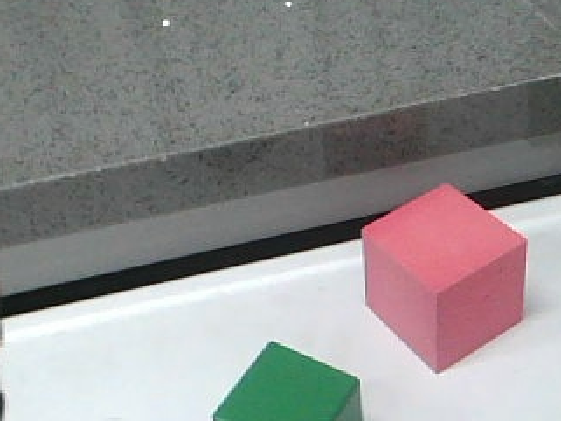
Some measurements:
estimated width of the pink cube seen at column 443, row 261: 0.09 metres
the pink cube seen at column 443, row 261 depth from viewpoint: 0.43 metres
